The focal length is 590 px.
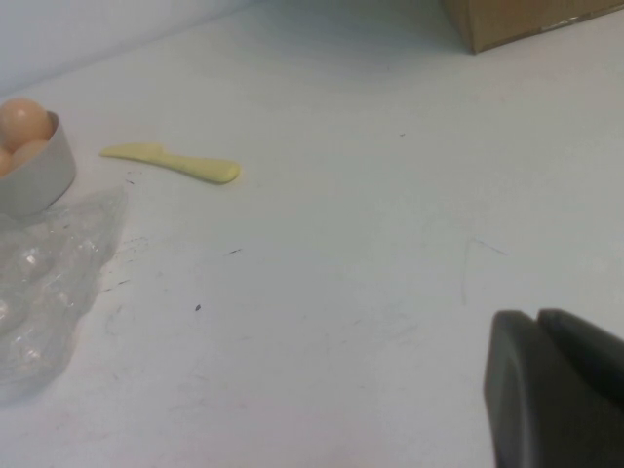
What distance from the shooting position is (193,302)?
35.3 cm

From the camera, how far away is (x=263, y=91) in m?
0.52

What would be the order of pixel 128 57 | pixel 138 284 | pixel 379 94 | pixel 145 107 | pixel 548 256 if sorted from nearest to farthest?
pixel 548 256 < pixel 138 284 < pixel 379 94 < pixel 145 107 < pixel 128 57

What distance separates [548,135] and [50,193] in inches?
14.85

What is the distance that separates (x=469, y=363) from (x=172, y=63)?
1.577 feet

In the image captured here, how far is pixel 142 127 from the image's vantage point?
0.54 metres

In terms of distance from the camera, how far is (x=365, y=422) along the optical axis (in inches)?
10.07

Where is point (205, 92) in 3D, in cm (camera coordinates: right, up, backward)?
(-9.2, 13.8, -54.9)

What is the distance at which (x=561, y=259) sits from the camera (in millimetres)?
280

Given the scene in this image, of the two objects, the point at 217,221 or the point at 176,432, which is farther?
the point at 217,221

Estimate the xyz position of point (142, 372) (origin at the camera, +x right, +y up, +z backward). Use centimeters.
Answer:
(-8.9, -7.3, -32.7)

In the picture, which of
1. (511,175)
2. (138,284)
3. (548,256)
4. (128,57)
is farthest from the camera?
(128,57)

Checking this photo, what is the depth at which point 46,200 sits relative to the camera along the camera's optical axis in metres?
0.48

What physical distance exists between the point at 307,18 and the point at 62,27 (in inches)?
11.51

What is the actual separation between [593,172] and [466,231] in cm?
7.4

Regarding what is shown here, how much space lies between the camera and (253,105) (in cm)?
50.4

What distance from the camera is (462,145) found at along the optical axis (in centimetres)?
37.3

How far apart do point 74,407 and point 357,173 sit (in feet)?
0.73

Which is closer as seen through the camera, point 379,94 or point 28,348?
point 28,348

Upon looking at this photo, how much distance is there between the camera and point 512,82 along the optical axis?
40.6 cm

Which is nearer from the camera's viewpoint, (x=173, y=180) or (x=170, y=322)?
(x=170, y=322)

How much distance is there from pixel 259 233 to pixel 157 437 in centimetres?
14.2

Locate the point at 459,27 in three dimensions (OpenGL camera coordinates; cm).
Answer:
(12.3, 16.9, -47.2)
